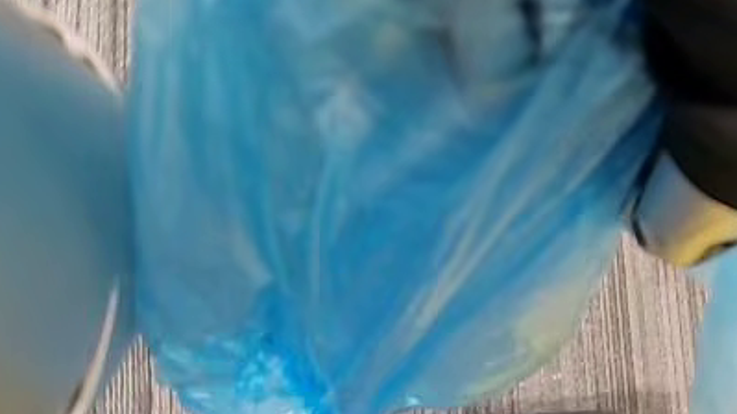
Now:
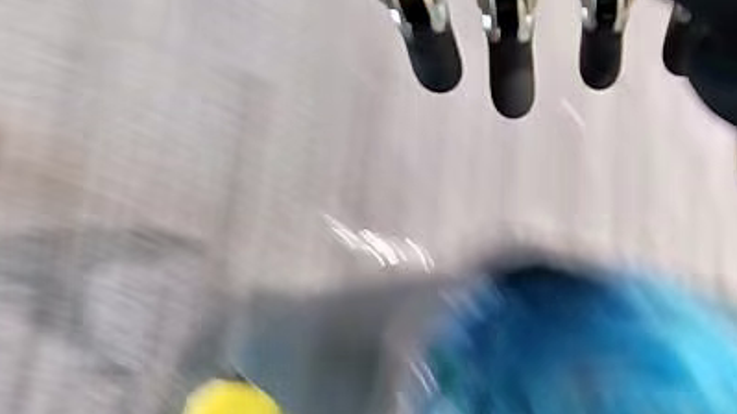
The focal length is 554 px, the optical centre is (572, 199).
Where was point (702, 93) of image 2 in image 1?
on the gripper
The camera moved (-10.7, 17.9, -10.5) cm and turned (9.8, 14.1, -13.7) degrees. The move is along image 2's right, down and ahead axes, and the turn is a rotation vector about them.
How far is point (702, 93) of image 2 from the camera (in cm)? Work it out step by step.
In image 1: it moves with the camera, so can't triangulate
Estimated depth ~ 6.6 cm
